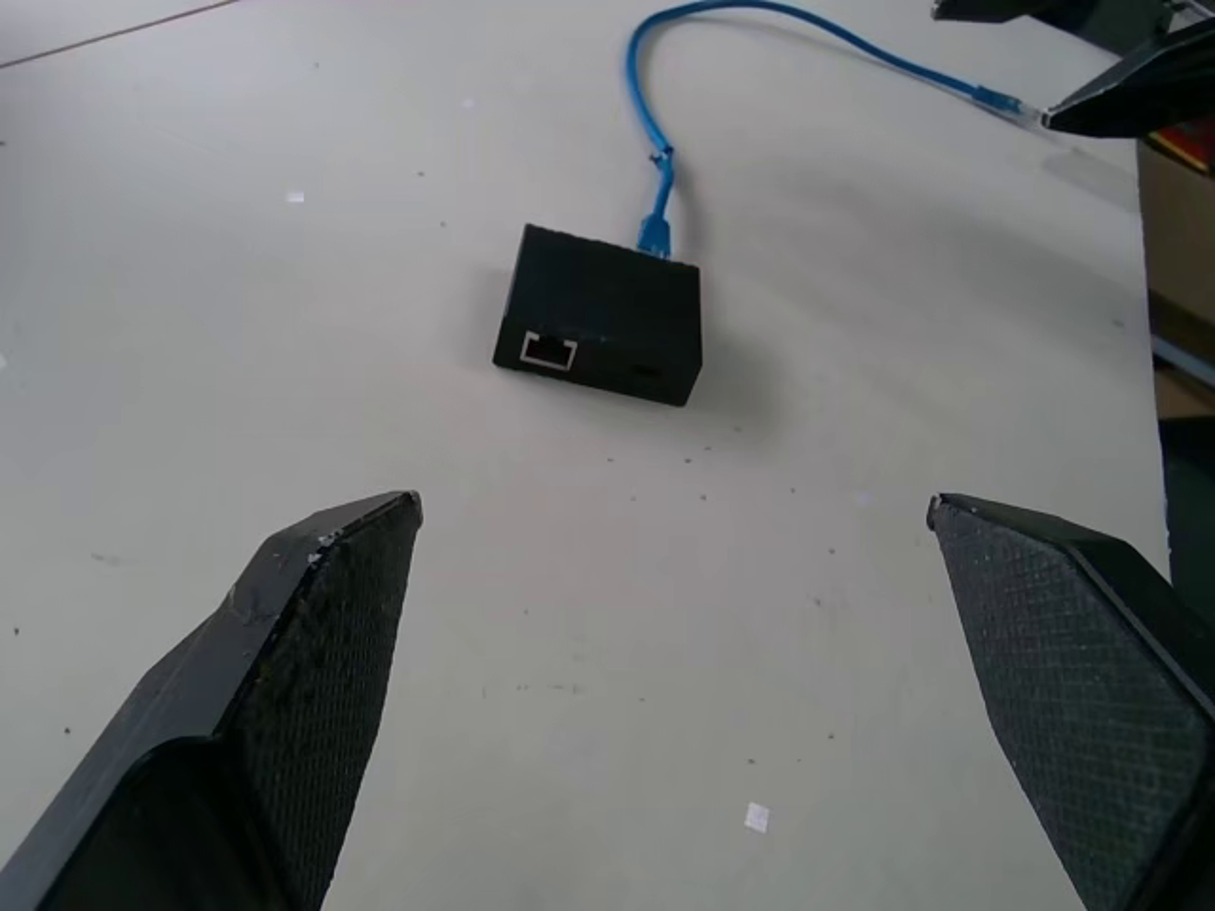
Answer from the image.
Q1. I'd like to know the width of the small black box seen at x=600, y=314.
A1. about 5.7 cm

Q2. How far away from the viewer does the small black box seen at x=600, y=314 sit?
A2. about 21.8 cm

